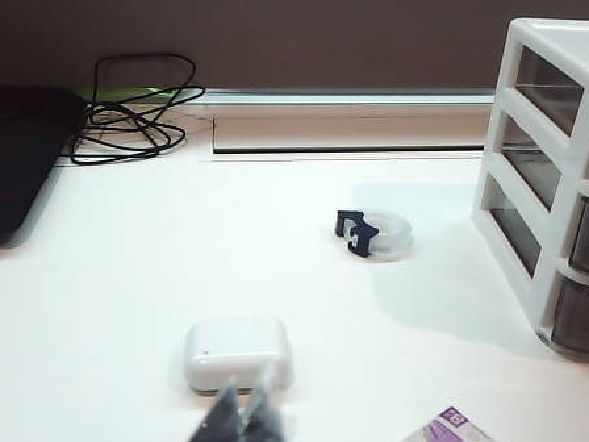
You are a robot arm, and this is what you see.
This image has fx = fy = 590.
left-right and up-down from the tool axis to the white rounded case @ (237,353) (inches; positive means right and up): -1.0, -5.9
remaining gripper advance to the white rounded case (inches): 6.1
